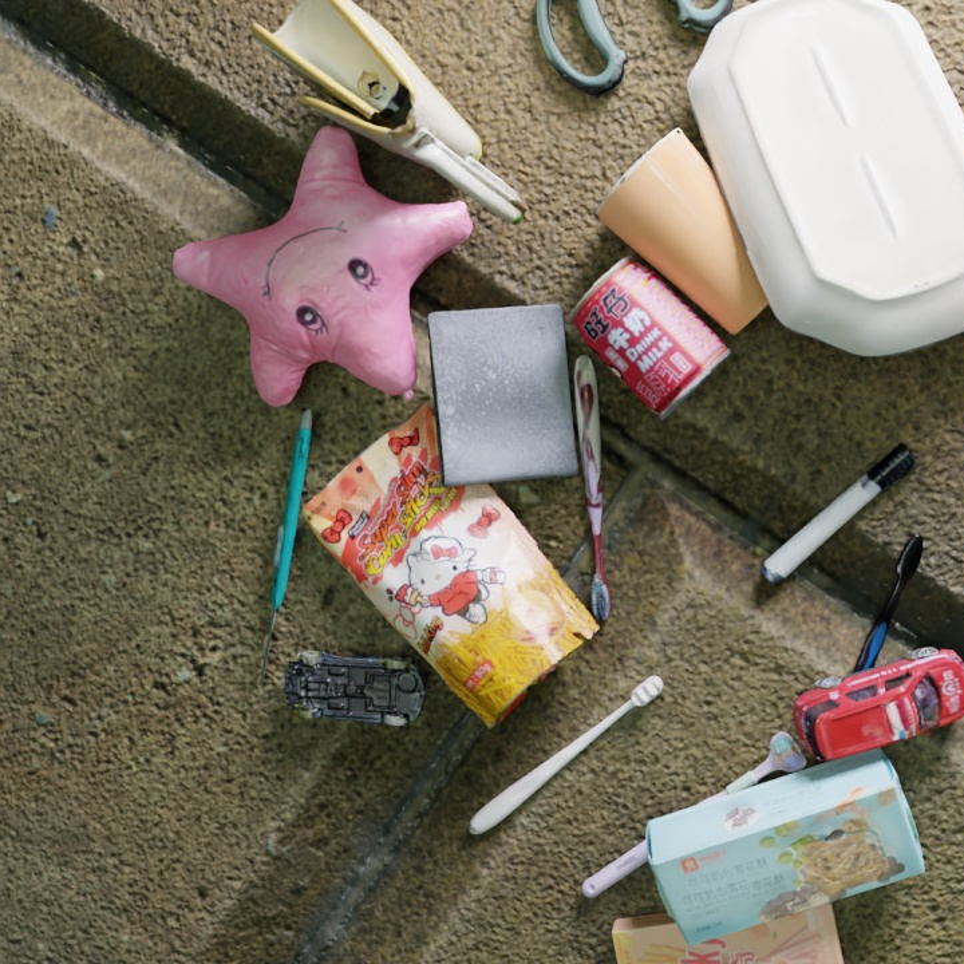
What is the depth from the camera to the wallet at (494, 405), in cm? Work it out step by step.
Edges: (496, 308), (509, 481)
Real span across the line of sight: about 11.9 cm
Span in the image = sqrt((509 - 496)^2 + (481 - 308)^2) = 173 px
Focal length: about 1230 px
Distance = focal length * real span / span in the image = 1230 * 11.9 / 173 = 84.6 cm
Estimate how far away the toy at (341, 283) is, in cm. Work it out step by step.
Edges: (254, 384), (467, 206)
Real span across the line of sight: about 18.9 cm
Span in the image = sqrt((467 - 254)^2 + (384 - 206)^2) = 278 px
Distance = focal length * real span / span in the image = 1230 * 18.9 / 278 = 83.6 cm
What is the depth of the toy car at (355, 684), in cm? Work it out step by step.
Edges: (284, 683), (425, 695)
Real span across the line of sight: about 10.2 cm
Span in the image = sqrt((425 - 284)^2 + (695 - 683)^2) = 142 px
Distance = focal length * real span / span in the image = 1230 * 10.2 / 142 = 88.4 cm
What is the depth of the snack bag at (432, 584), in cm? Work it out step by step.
Edges: (358, 456), (537, 682)
Real span across the line of sight: about 20.1 cm
Span in the image = sqrt((537 - 358)^2 + (682 - 456)^2) = 288 px
Distance = focal length * real span / span in the image = 1230 * 20.1 / 288 = 85.8 cm
